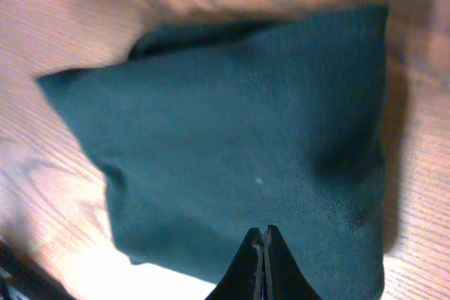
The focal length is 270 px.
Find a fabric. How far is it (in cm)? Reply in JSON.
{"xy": [223, 126], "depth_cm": 16.4}
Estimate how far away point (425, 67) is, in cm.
14.3
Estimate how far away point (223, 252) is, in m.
0.20
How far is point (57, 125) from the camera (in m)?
0.28
